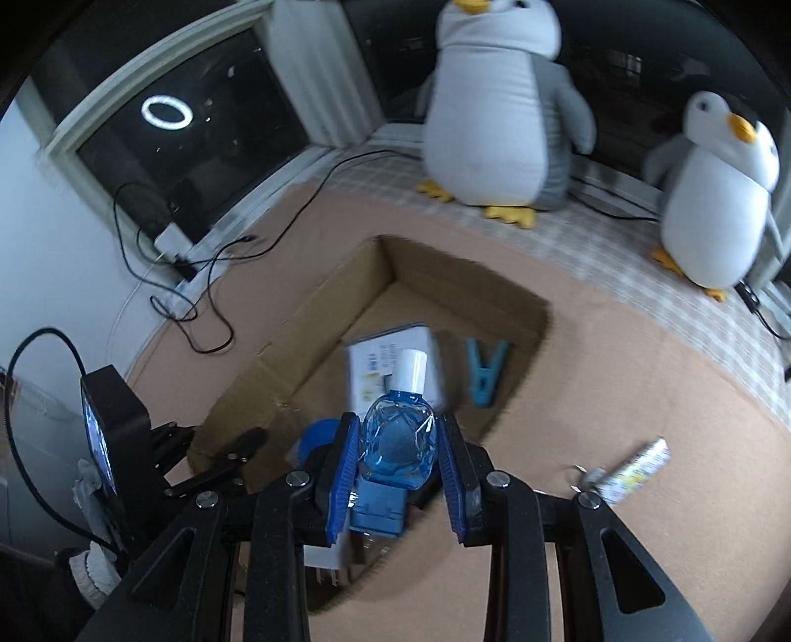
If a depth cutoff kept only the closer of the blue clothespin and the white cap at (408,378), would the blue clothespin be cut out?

yes

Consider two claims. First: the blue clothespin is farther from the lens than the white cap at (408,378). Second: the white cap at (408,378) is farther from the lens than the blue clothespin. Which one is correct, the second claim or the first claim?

the first claim

